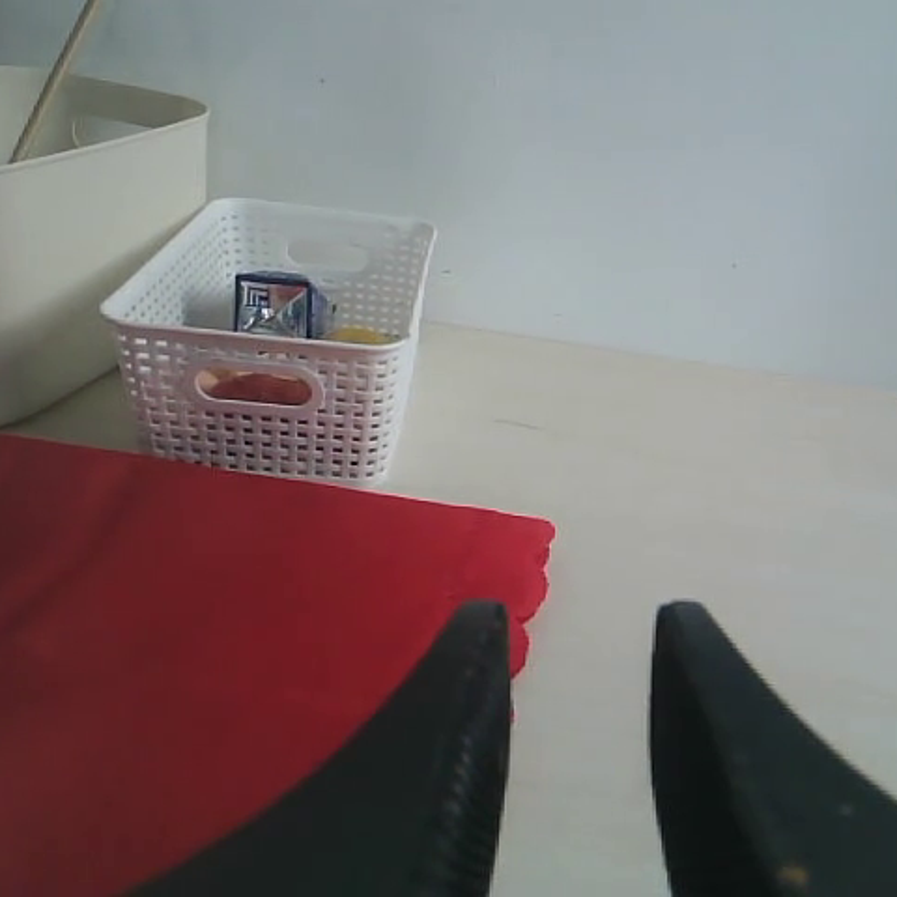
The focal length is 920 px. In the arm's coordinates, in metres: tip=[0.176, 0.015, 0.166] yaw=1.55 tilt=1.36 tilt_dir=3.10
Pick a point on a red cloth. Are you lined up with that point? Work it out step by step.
Red cloth: at (197, 626)
Where the gripper would land if it went straight down: below the image
Gap right in the image ≈ -0.132 m
Gap up in the image ≈ 0.190 m
Image right, in the arm's axes = (cos(yaw), sin(yaw)) = (cos(1.55), sin(1.55)) = (0.021, 1.000)
Image up, in the arm's axes = (-sin(yaw), cos(yaw)) = (-1.000, 0.021)
Move = gap right * image right + gap up * image up = -0.132 * (0.021, 1.000) + 0.190 * (-1.000, 0.021) = (-0.193, -0.128) m
New position = tip + move = (0.176, 0.015) + (-0.193, -0.128) = (-0.017, -0.113) m
Length of the move = sqrt((-0.193)^2 + (-0.128)^2) = 0.232 m
Lined up (within 0.02 m)? 0.232 >= 0.02, so no
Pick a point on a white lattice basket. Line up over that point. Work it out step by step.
White lattice basket: at (333, 421)
Where the gripper would land if it went straight down: below the image
Gap right in the image ≈ -0.104 m
Gap up in the image ≈ 0.312 m
Image right, in the arm's axes = (cos(yaw), sin(yaw)) = (cos(1.55), sin(1.55)) = (0.021, 1.000)
Image up, in the arm's axes = (-sin(yaw), cos(yaw)) = (-1.000, 0.021)
Move = gap right * image right + gap up * image up = -0.104 * (0.021, 1.000) + 0.312 * (-1.000, 0.021) = (-0.314, -0.097) m
New position = tip + move = (0.176, 0.015) + (-0.314, -0.097) = (-0.138, -0.082) m
Length of the move = sqrt((-0.314)^2 + (-0.097)^2) = 0.329 m
Lined up already (within 0.02 m)? 0.329 >= 0.02, so no
